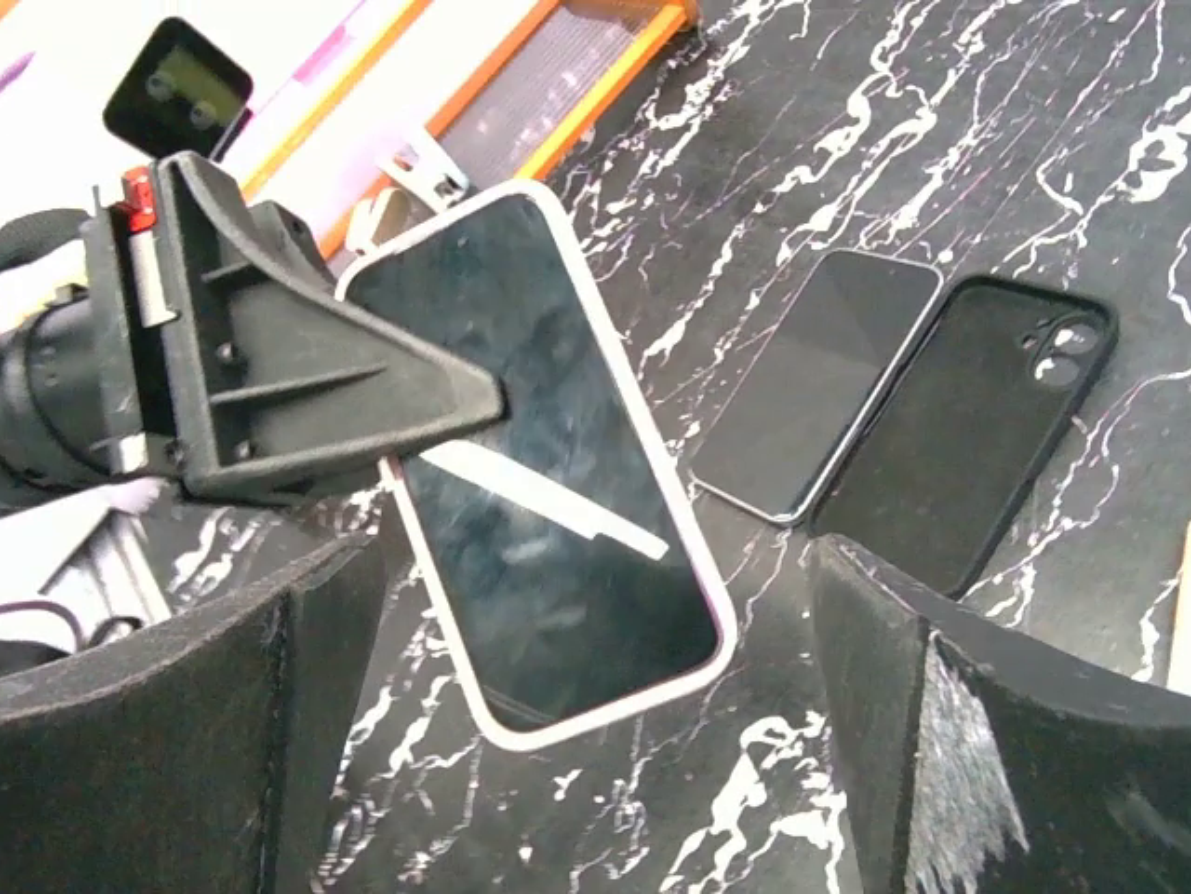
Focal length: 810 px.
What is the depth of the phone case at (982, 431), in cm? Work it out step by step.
Real size ≈ 7.6 cm
Edge pixels: (898, 381), (1043, 468)
Size in the image = √((1043 - 898)² + (468 - 381)²) = 169 px
Distance from the camera = focal length · real size / size in the image = 810 · 7.6 / 169 = 36.4 cm
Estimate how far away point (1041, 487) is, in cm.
32.4
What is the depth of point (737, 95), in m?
0.545
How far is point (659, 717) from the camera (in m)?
0.359
